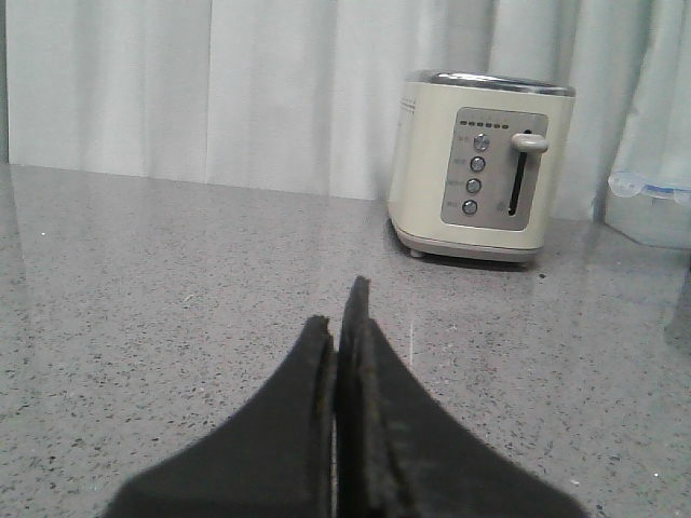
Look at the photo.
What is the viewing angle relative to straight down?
70 degrees
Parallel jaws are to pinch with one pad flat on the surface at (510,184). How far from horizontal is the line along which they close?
1 degree
